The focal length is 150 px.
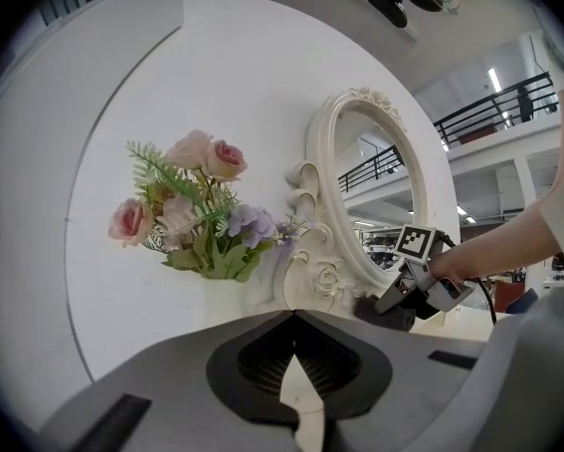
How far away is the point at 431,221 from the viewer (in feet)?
1.40

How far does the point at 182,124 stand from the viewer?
0.877 feet

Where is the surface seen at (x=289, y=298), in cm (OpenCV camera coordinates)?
(1.3, 13.1, 25.3)

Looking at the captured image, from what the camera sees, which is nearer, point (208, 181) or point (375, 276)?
point (208, 181)

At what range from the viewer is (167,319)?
22.3 cm

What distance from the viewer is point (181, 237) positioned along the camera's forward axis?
122 mm

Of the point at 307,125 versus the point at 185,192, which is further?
the point at 307,125

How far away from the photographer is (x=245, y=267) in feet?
0.58

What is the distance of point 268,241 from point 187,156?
4.75 inches

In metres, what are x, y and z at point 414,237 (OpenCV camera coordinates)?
(0.229, 0.018, 0.206)

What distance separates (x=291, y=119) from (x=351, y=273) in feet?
1.33

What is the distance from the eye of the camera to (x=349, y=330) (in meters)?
0.07

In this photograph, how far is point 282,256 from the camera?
280mm

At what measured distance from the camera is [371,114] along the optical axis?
451 millimetres

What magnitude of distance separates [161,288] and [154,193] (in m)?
0.21

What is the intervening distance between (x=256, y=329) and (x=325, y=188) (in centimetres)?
27.5

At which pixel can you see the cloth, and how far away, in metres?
[384, 312], 0.224 metres

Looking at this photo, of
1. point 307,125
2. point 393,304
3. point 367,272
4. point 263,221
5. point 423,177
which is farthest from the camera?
point 423,177
